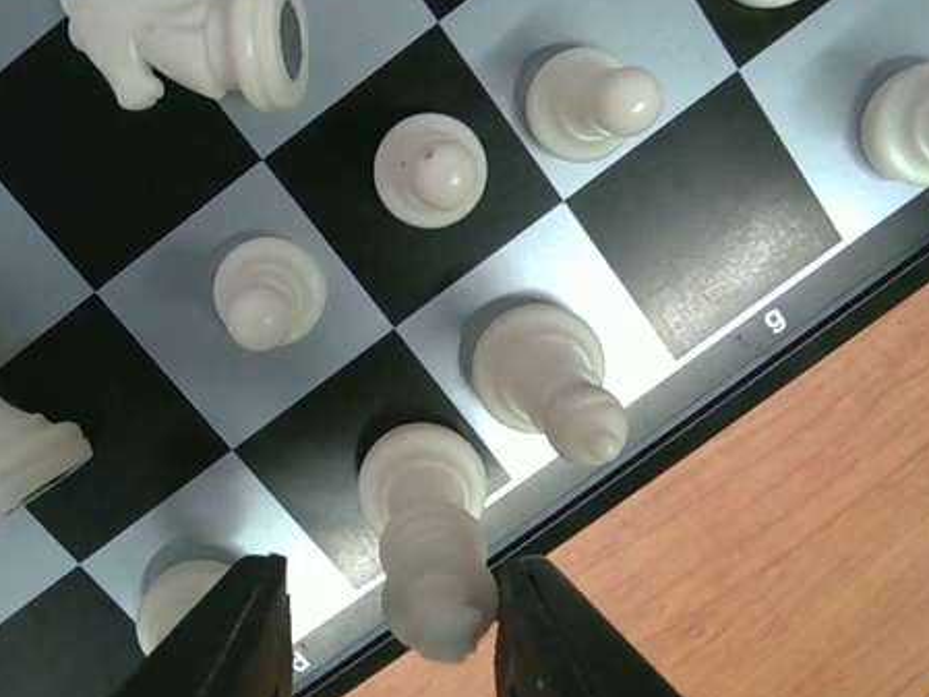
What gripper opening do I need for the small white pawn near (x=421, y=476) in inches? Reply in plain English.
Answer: The breadth of the small white pawn near (x=421, y=476) is about 0.5 in.
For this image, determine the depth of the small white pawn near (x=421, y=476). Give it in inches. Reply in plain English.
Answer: The estimated depth of the small white pawn near (x=421, y=476) from the camera is 4.6 in.
